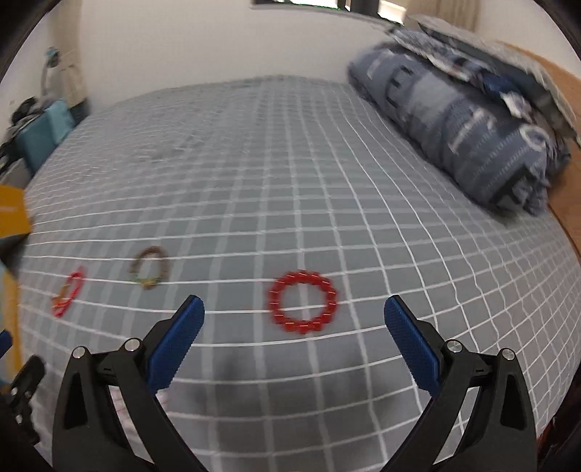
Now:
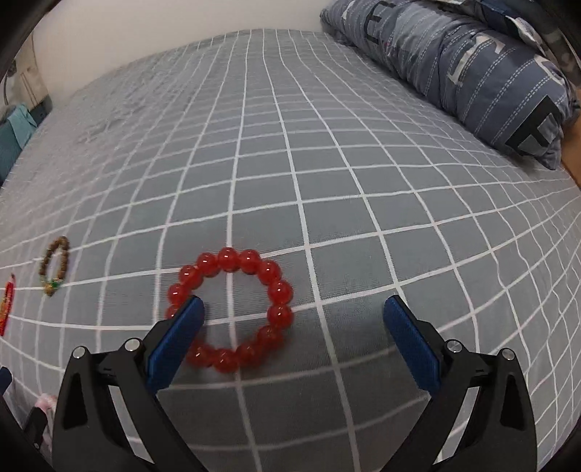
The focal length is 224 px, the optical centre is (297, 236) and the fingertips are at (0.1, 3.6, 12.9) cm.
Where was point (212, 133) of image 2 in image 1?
[273, 186]
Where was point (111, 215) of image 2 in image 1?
[205, 239]
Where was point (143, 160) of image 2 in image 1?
[221, 199]
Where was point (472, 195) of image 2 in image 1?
[446, 245]
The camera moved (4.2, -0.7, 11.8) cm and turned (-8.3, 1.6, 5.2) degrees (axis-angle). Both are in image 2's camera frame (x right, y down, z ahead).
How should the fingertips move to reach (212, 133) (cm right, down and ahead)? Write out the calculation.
In image 1: (273, 186)
Lens distortion: too large to triangulate
Depth ≈ 23.1 cm
Right of the camera ≈ -10.0 cm
Down from the camera ≈ -12.2 cm
From the fingertips = (right, down, depth) − fingertips = (-10.0, -12.2, 23.1) − (0.1, 3.6, 12.9) = (-10.1, -15.8, 10.2) cm
Between the fingers? no
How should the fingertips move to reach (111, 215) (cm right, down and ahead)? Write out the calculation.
In image 1: (205, 239)
Lens distortion: too large to triangulate
Depth ≈ 15.1 cm
Right of the camera ≈ -16.8 cm
Down from the camera ≈ -1.9 cm
From the fingertips = (right, down, depth) − fingertips = (-16.8, -1.9, 15.1) − (0.1, 3.6, 12.9) = (-16.9, -5.5, 2.2) cm
Between the fingers? no
